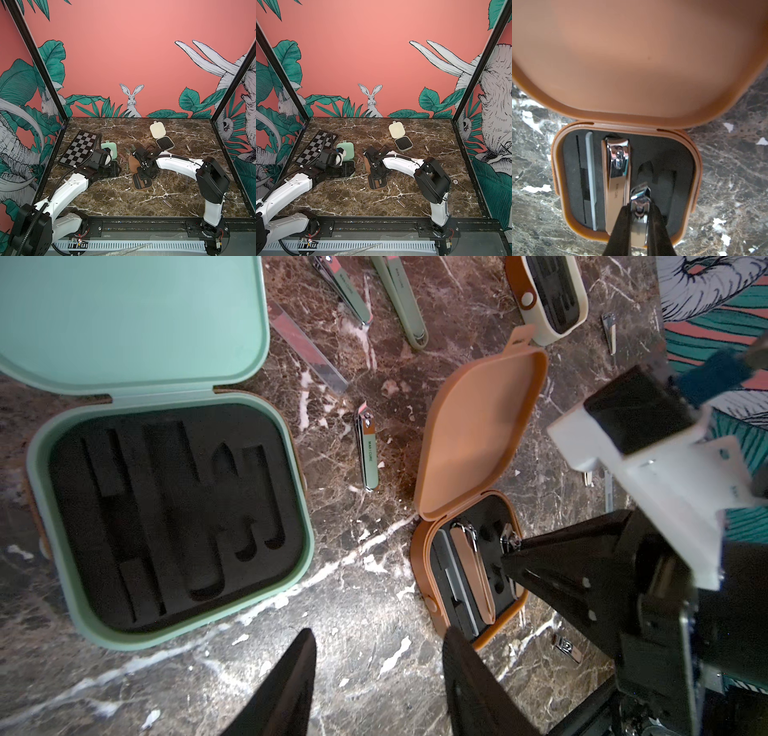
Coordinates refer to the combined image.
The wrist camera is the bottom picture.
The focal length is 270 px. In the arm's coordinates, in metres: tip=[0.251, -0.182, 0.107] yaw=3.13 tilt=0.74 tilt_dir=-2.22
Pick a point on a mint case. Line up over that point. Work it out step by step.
Mint case: pixel (308, 539)
Going straight down, the gripper lands at: (308, 584)
Offset right in the picture ≈ -0.006 m
Offset up in the picture ≈ 0.029 m
Picture right, in the arm's axes = (cos(yaw), sin(yaw)) = (cos(3.13), sin(3.13)) = (-1.000, 0.012)
Picture up, in the arm's axes = (-sin(yaw), cos(yaw)) = (-0.012, -1.000)
Move = offset right × picture right + offset up × picture up = -0.006 × (-1.000, 0.012) + 0.029 × (-0.012, -1.000) = (0.006, -0.029) m
New position = tip + move = (0.251, -0.182) + (0.006, -0.029) = (0.257, -0.211) m
Length of the move = √(0.006² + (-0.029)²) = 0.030 m
Lined up before moving (within 0.02 m)? 0.030 ≥ 0.02, so no
